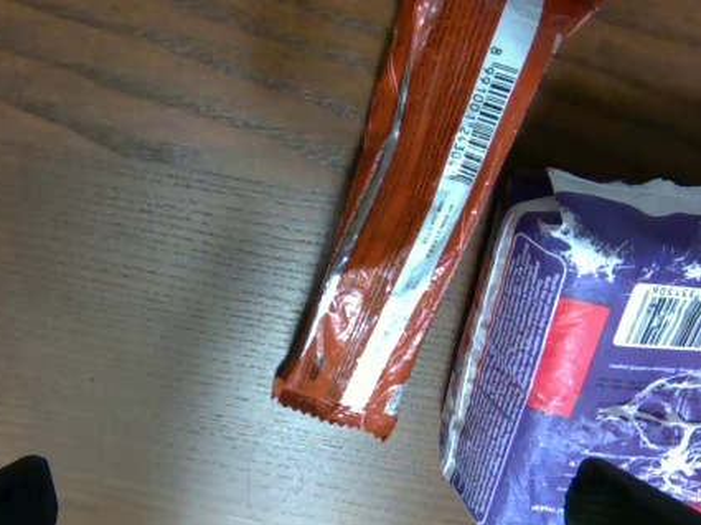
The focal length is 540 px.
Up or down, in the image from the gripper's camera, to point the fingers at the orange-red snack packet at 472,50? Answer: up
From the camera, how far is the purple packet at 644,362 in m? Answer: around 0.15m
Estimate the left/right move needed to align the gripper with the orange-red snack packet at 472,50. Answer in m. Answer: right 0.04m
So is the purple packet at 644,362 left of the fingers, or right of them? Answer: right
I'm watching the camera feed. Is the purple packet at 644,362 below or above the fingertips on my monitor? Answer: above
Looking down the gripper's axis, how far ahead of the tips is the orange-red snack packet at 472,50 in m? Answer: around 0.08m
